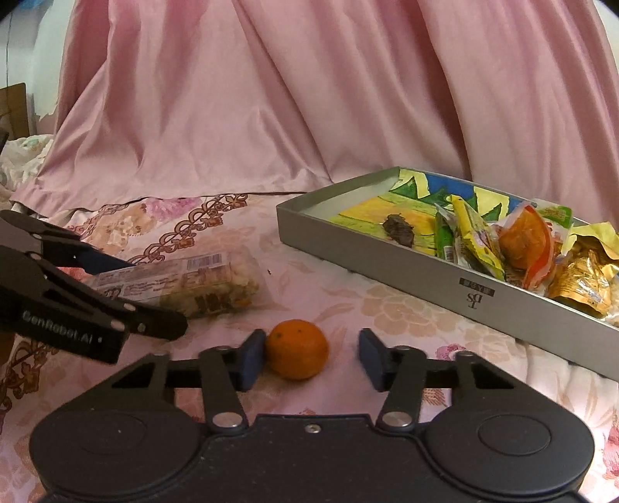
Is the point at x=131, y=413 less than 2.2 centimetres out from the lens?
no

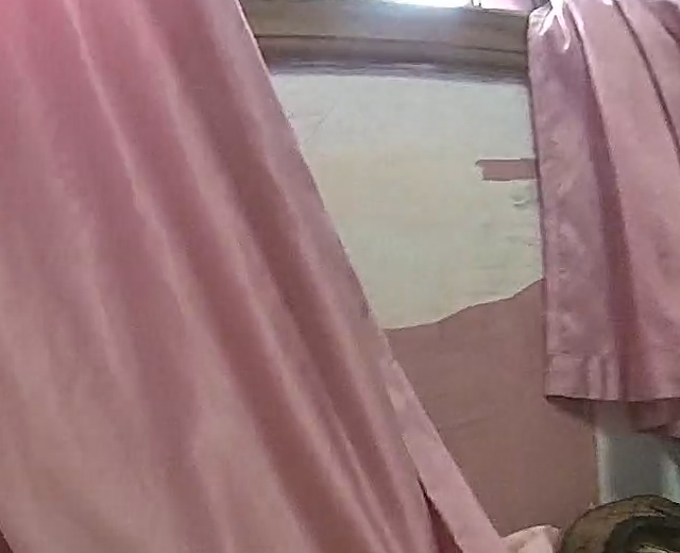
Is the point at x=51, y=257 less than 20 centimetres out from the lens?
no

